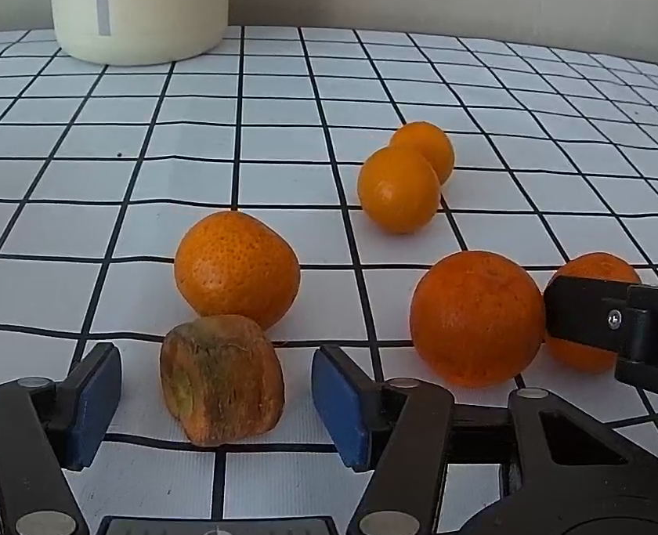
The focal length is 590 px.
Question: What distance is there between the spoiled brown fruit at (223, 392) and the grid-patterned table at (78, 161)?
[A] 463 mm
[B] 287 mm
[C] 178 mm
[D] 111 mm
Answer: [C] 178 mm

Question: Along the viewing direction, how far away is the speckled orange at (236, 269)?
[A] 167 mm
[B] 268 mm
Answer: [A] 167 mm

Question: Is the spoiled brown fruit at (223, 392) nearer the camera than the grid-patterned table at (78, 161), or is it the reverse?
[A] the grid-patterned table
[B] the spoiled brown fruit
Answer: [B] the spoiled brown fruit

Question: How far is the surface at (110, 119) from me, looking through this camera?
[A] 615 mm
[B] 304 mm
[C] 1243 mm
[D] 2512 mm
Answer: [B] 304 mm

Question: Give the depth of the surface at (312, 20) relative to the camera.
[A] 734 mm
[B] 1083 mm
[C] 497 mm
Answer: [C] 497 mm

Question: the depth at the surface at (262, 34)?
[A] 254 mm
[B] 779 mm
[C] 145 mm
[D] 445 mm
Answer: [D] 445 mm

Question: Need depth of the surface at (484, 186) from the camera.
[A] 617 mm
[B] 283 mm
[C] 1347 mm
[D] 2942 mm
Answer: [B] 283 mm

